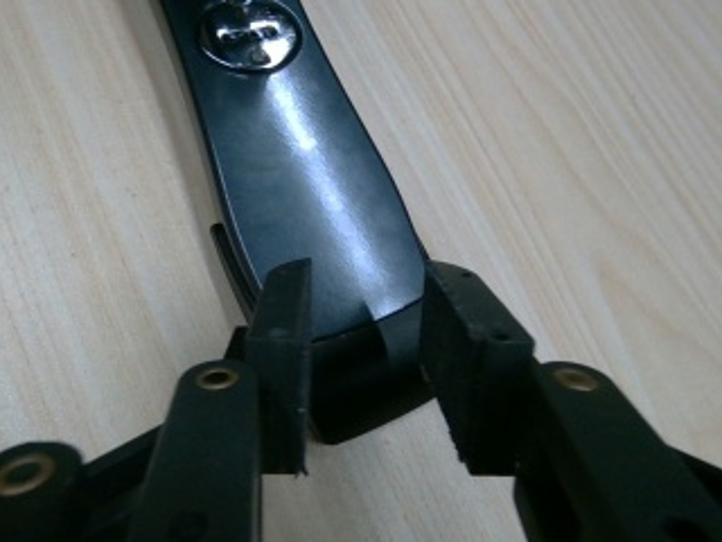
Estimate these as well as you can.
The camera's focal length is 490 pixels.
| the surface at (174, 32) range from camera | 12.7 cm |
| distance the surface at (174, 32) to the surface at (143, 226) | 5.3 cm |
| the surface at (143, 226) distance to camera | 12.5 cm |
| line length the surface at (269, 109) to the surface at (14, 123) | 6.7 cm |
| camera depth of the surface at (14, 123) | 12.1 cm |
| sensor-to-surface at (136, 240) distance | 12.3 cm |
